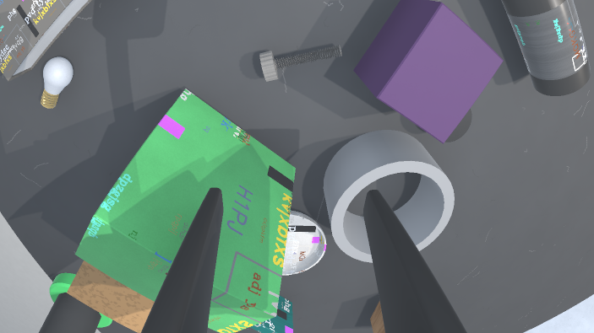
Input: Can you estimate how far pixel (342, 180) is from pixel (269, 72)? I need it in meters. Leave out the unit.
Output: 0.086
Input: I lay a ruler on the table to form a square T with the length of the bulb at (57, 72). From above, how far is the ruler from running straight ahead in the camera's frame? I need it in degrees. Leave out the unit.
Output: 53
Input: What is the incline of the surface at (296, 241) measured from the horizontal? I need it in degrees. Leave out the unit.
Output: 0
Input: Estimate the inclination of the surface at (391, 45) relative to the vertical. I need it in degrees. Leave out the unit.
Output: 0
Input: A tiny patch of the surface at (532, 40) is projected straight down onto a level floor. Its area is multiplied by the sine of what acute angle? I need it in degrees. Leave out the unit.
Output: 21
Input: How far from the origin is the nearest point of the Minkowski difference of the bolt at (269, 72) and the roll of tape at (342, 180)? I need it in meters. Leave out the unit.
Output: 0.065
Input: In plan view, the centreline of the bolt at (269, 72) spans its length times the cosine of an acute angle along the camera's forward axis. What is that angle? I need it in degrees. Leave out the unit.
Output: 83
